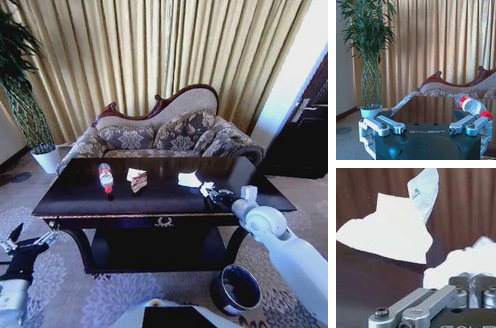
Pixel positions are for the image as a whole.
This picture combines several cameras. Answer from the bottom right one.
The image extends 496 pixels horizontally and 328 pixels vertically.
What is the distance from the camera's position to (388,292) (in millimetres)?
254

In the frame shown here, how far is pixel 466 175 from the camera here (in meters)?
0.437

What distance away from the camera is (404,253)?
280 millimetres

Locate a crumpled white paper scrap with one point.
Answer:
(480, 258)

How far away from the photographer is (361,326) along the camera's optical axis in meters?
0.231

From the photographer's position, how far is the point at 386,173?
465mm

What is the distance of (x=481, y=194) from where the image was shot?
37.9 centimetres

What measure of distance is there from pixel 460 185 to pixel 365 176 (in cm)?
14.9

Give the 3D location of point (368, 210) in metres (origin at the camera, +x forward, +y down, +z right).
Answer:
(0.369, -0.045, -0.056)

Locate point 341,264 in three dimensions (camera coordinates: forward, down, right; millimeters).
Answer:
(292, 15, -67)

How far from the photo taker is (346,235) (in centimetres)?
32.0

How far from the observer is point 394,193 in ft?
1.341
